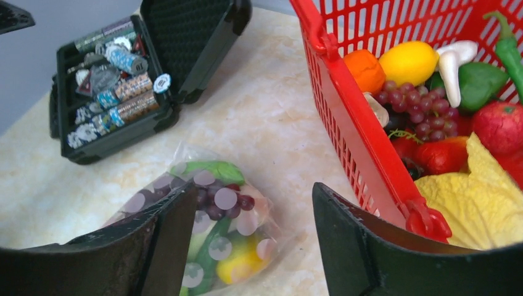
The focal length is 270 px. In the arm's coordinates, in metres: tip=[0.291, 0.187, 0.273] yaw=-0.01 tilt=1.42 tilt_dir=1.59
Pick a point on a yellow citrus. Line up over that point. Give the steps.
Yellow citrus: pixel (409, 61)
Where the gripper would land: (289, 260)
Gap right in the picture ≈ 0.190 m
Gap up in the picture ≈ 0.240 m
Picture right, in the arm's axes = (cos(yaw), sin(yaw)) = (cos(-0.01), sin(-0.01)) = (1.000, -0.010)
Picture up, in the arm's axes = (-sin(yaw), cos(yaw)) = (0.010, 1.000)
Move = gap right × picture right + gap up × picture up = 0.190 × (1.000, -0.010) + 0.240 × (0.010, 1.000) = (0.192, 0.238) m
Goal = tip + move = (0.291, 0.187) + (0.192, 0.238) = (0.483, 0.425) m
Length of the move = √(0.192² + 0.238²) = 0.306 m
Lined up before moving (within 0.02 m)? 0.306 ≥ 0.02, so no
